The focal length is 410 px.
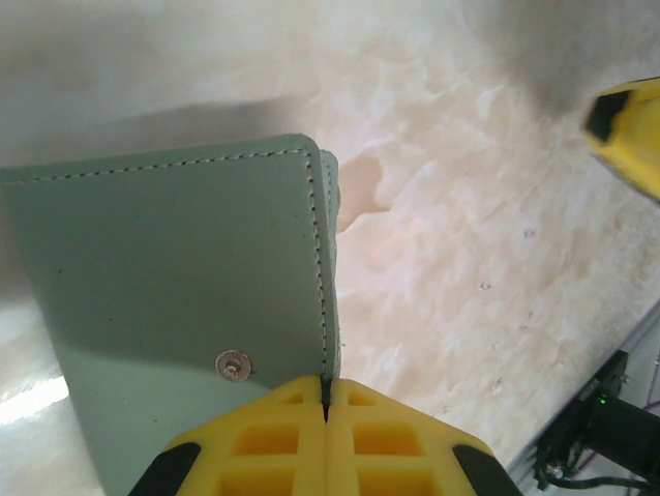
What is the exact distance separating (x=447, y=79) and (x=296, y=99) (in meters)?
0.081

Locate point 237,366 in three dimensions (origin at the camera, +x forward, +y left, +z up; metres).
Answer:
(0.099, 0.023, -0.029)

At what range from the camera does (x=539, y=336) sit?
0.322 m

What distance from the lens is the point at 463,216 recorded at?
216 mm

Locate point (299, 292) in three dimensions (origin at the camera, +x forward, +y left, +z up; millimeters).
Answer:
(90, 7, -10)

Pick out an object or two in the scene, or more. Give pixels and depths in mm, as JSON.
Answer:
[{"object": "small metal snap", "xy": [234, 365], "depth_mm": 99}]

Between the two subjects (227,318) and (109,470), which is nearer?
(227,318)

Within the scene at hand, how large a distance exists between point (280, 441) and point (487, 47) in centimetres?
19.7

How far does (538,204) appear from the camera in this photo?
0.870 feet

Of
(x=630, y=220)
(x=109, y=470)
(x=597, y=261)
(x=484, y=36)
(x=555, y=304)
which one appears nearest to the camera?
(x=109, y=470)

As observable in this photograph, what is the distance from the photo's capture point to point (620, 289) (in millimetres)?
433

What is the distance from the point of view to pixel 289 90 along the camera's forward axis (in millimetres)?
135

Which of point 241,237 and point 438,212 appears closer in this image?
point 241,237

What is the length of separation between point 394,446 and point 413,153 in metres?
0.135

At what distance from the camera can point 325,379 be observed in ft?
0.316

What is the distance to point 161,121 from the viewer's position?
0.112 meters

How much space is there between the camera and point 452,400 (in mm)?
258

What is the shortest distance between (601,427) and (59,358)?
1.613 feet
